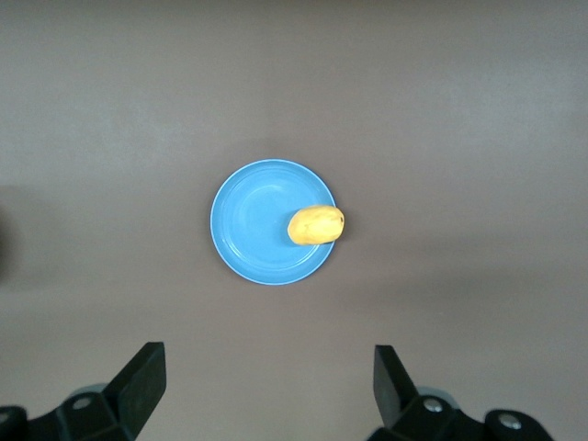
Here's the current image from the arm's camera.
Measured at the fingertips, my distance to the blue plate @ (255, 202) is 17 in.
